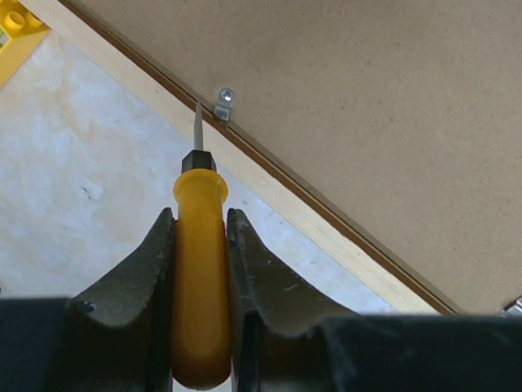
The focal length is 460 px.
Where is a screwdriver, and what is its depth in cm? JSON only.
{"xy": [199, 333], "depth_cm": 10.0}
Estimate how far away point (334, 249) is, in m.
0.246
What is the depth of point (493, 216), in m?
0.205
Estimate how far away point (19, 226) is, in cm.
33.4
